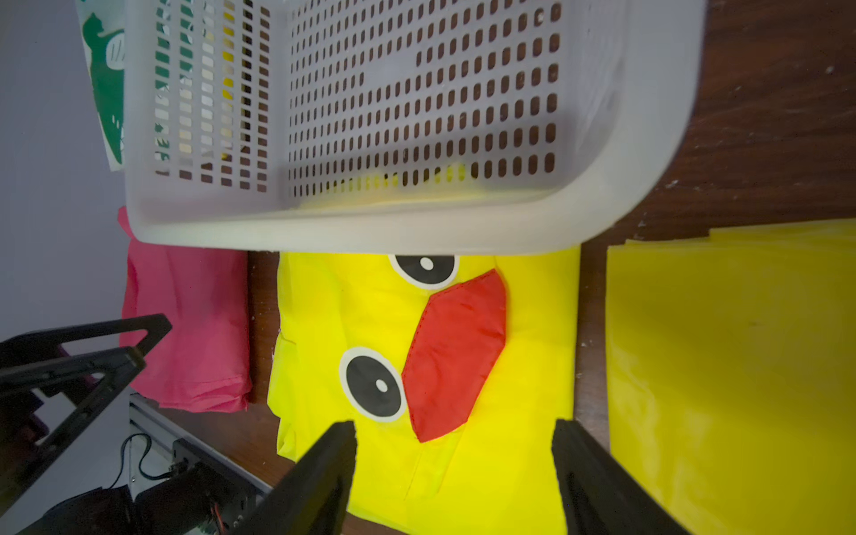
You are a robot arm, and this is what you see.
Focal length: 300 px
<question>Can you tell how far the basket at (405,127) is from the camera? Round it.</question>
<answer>approx. 23 centimetres</answer>
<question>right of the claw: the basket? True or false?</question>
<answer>false</answer>
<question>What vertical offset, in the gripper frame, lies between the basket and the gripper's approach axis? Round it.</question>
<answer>8 centimetres up</answer>
